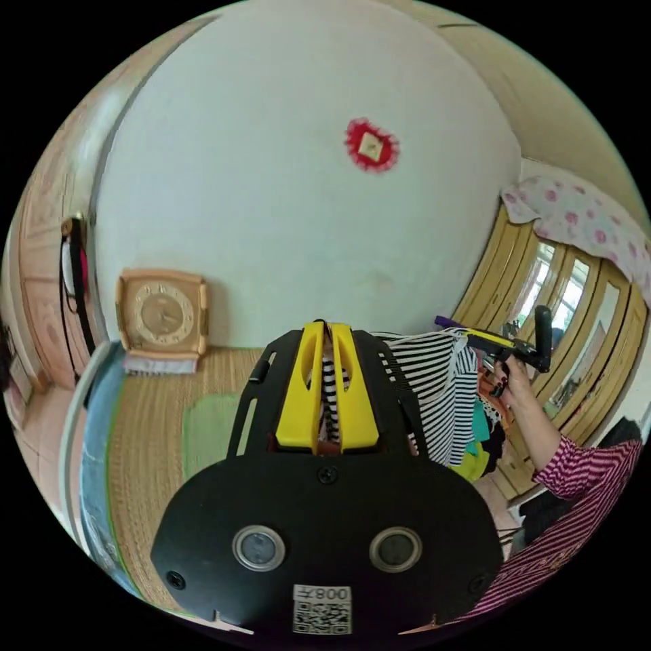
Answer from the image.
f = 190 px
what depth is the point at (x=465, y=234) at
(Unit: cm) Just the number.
154.8
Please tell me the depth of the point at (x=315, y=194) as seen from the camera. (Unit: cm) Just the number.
90.0
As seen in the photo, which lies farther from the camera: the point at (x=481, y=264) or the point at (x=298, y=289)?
point at (x=481, y=264)
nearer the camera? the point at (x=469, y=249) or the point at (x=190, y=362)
point at (x=190, y=362)
